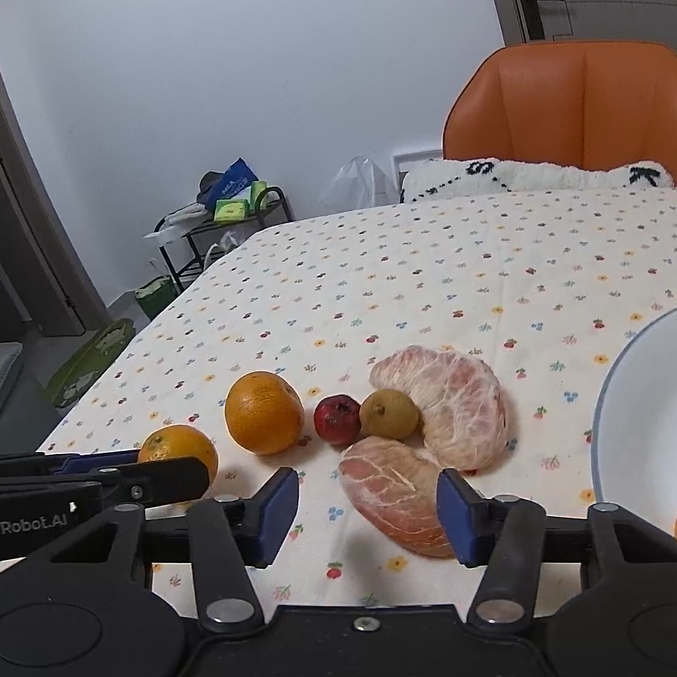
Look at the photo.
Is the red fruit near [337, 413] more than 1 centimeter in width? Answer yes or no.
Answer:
Yes.
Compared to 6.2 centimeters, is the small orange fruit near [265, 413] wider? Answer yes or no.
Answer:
No.
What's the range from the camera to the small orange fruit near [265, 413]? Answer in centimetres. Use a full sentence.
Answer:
The scene depth at the small orange fruit near [265, 413] is 21.4 centimeters.
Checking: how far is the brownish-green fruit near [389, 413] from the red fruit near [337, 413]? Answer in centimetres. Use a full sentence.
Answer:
The straight-line distance between the brownish-green fruit near [389, 413] and the red fruit near [337, 413] is 2.6 centimeters.
